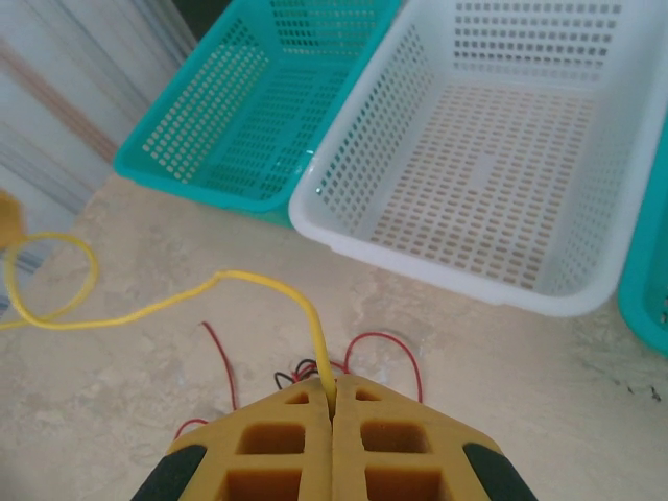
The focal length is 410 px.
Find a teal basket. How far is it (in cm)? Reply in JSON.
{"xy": [228, 140], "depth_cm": 60.7}
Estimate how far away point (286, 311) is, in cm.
45.1
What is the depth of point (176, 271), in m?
0.524
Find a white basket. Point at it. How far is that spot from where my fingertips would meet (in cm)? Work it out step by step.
Where the fingertips would meet: at (334, 396), depth ≈ 9.4 cm
White basket: at (478, 169), depth ≈ 45.6 cm
Forward = object depth - fingertip depth = 45.6 - 9.4 = 36.2 cm
Right of the fingertips ≈ 16.3 cm
Down from the fingertips ≈ -12.1 cm
Total distance = √(forward² + right² + down²) = √(36.2² + 16.3² + (-12.1)²) = 41.5 cm
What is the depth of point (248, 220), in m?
0.529
